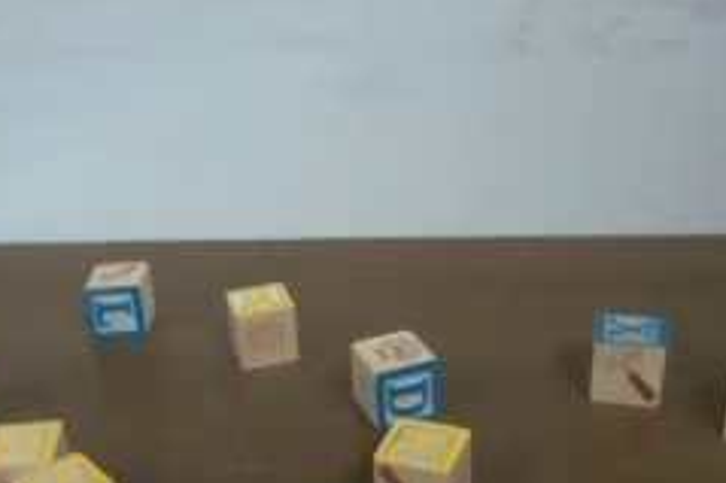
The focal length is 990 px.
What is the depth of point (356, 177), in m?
0.62
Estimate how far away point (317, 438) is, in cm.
44.4
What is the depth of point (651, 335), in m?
0.44
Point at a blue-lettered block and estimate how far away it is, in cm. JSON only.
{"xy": [123, 277], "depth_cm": 54.2}
